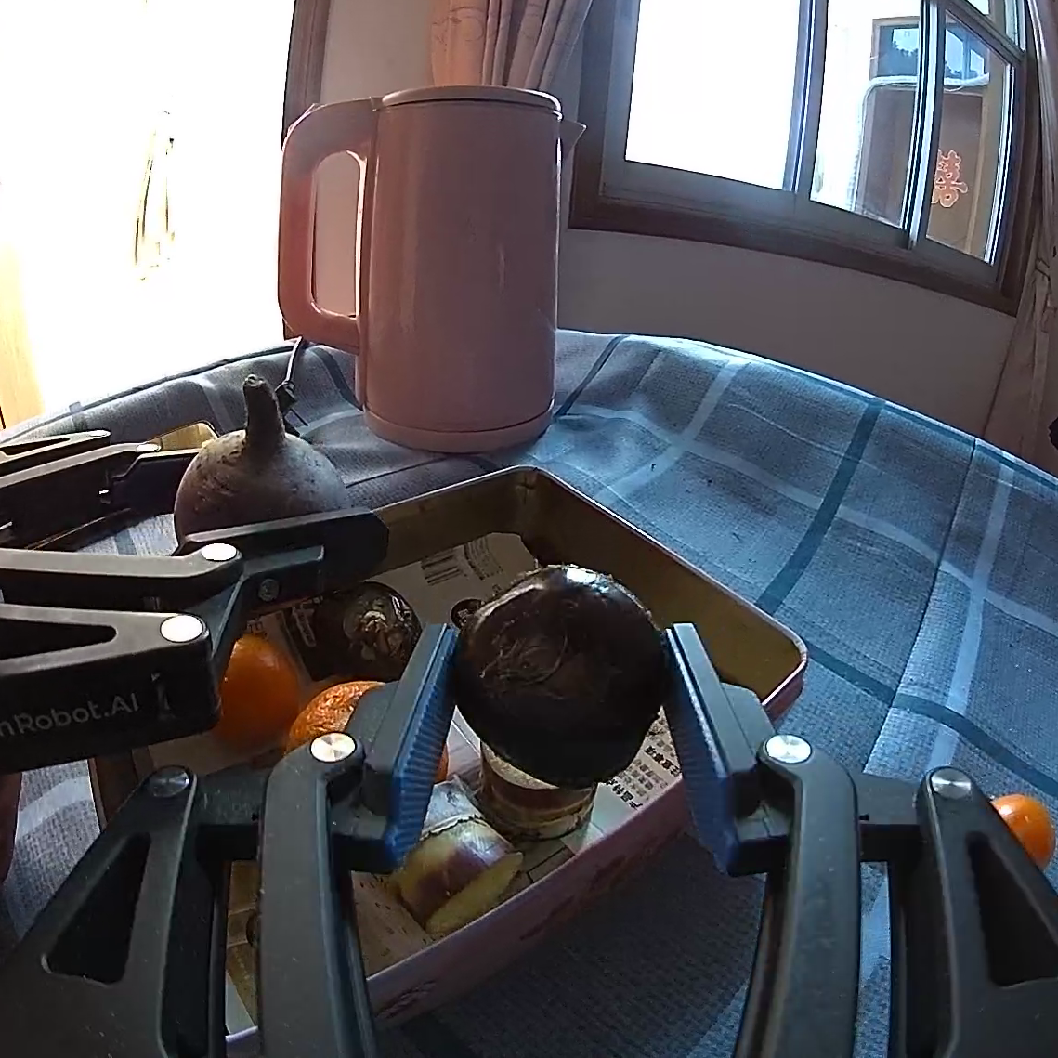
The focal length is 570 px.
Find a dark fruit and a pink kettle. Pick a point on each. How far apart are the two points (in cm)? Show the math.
Dark fruit: at (560, 665), depth ≈ 10.1 cm
Pink kettle: at (452, 330), depth ≈ 33.4 cm
Difference in the image plane ≈ 14.4 cm
Depth difference = 33.4 − 10.1 = 23.3 cm
Distance = √(difference in the image plane² + depth difference²) = √(14.4² + 23.3²) = 27.4 cm
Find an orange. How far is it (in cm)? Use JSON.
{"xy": [261, 686], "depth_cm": 15.1}
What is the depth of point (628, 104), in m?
0.958
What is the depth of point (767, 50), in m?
1.016
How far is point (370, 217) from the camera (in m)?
0.315
